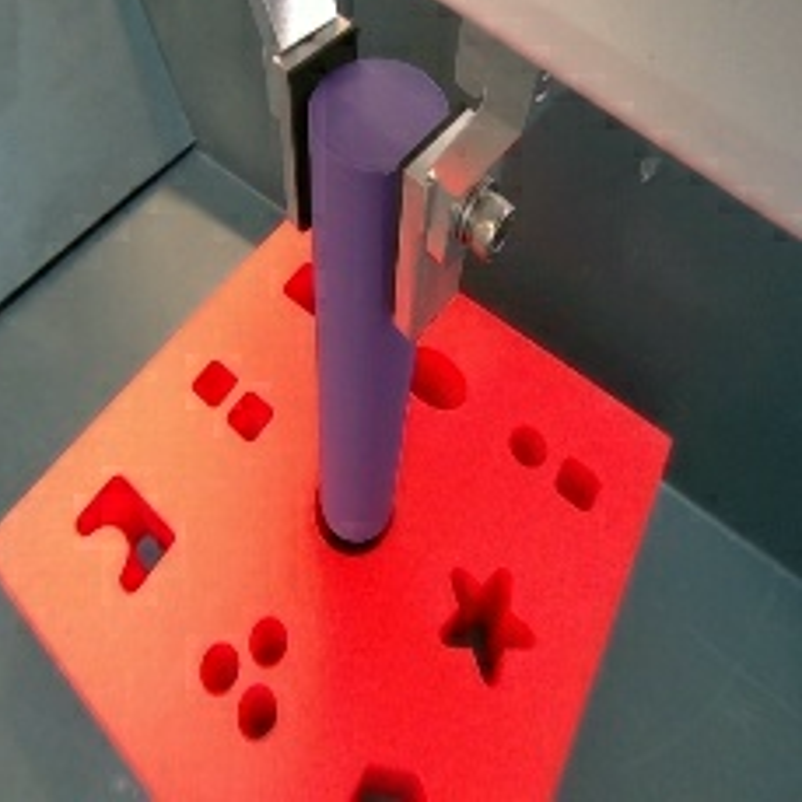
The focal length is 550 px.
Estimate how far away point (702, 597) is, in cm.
27.8
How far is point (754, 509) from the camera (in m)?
0.283
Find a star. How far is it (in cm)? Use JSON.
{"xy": [481, 621], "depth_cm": 25.2}
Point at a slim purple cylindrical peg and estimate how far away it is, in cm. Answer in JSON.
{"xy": [369, 117], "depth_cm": 12.7}
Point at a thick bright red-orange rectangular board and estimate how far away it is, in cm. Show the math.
Position in the image: (211, 632)
Edge pixels: (103, 409), (575, 724)
Span in pixels = √((575 − 103)² + (724 − 409)²) = 567 px
Actual span ≈ 23.2 cm
Depth = focal length × actual span ÷ span in pixels = 550 × 23.2 ÷ 567 = 22.5 cm
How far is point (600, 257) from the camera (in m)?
0.285
